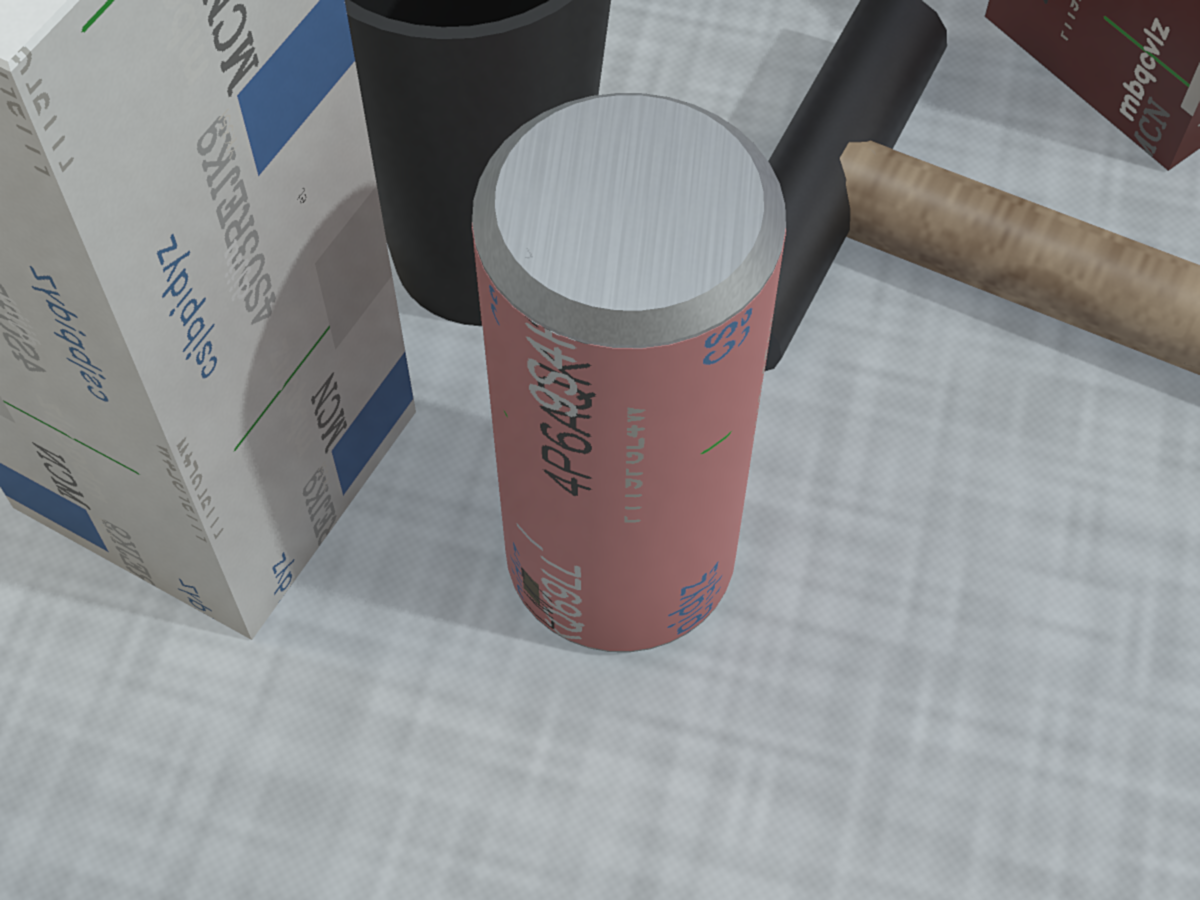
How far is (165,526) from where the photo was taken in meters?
0.365

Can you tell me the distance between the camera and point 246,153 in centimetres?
30.2

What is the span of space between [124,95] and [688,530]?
142 millimetres

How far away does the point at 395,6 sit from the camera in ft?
1.334

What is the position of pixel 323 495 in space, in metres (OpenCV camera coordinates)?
(-0.063, 0.010, 0.401)

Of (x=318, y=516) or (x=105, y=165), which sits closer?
(x=105, y=165)

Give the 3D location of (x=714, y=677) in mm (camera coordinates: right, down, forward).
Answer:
(26, 51, 397)

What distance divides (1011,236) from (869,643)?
0.106 metres

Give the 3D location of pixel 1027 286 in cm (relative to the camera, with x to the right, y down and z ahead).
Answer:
(10.4, -4.0, 43.0)

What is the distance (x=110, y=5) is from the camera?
9.82 inches

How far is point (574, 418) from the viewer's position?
310 millimetres

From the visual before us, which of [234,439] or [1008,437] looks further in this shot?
[1008,437]

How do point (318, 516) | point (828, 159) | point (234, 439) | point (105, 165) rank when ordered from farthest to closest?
point (828, 159), point (318, 516), point (234, 439), point (105, 165)

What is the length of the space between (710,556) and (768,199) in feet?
0.319

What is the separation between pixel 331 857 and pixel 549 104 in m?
0.165

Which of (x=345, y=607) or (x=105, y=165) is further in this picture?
(x=345, y=607)

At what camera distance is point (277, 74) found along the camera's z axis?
29.9cm

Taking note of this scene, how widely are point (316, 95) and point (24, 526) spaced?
155mm

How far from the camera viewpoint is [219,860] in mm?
377

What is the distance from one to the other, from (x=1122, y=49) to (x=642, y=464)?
21.3 cm

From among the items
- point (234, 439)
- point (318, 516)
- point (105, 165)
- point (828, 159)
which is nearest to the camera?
point (105, 165)

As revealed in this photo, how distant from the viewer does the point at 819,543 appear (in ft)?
1.358

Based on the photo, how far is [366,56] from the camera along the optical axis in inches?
13.86
